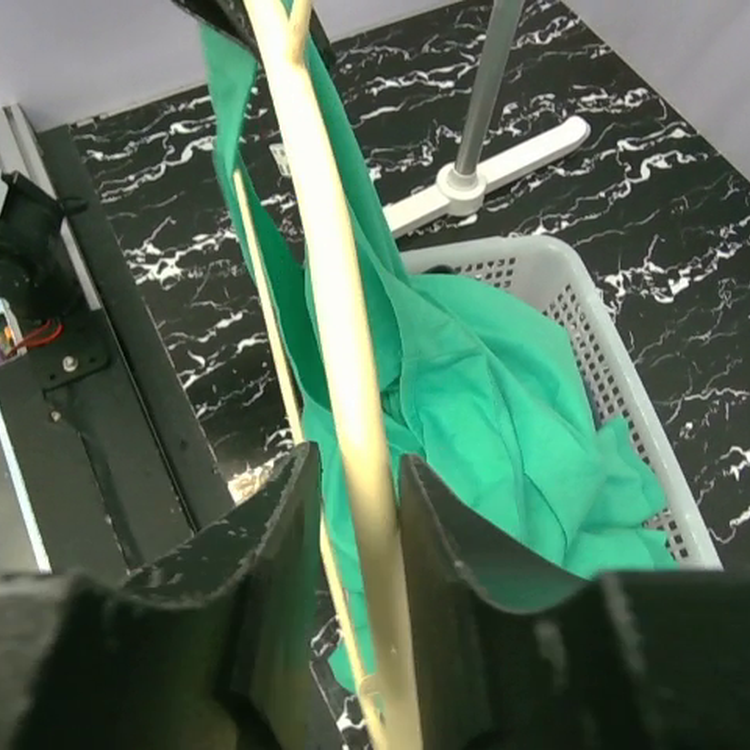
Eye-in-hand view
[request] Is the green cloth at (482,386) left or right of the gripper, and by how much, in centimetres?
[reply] Right: 8.2 centimetres.
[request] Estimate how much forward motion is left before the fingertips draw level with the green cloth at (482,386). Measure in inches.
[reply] Approx. 6.9 inches.
